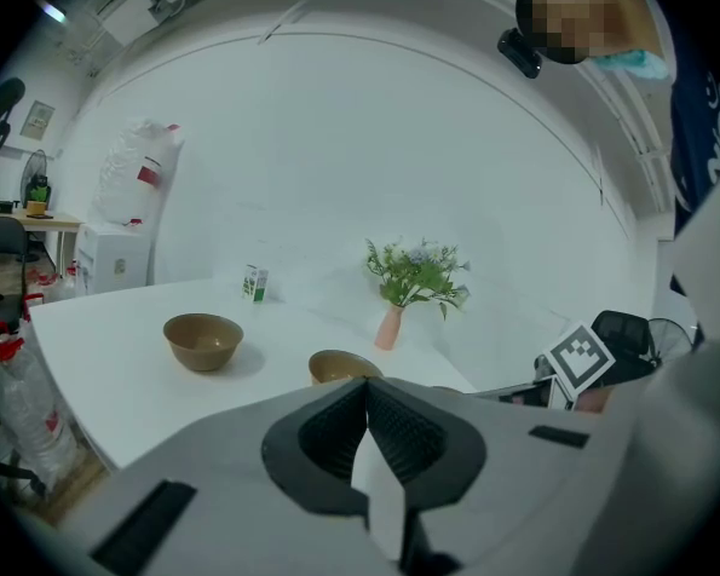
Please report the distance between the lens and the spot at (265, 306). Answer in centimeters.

53.4 centimetres

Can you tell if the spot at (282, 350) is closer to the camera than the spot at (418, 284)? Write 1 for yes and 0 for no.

1

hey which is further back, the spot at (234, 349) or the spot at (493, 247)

the spot at (493, 247)

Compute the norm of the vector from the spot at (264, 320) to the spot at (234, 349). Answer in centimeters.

22.5 centimetres

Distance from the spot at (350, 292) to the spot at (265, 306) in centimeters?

28.3 centimetres

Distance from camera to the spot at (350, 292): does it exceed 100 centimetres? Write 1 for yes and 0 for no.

0

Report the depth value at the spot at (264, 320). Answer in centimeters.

44.3 centimetres

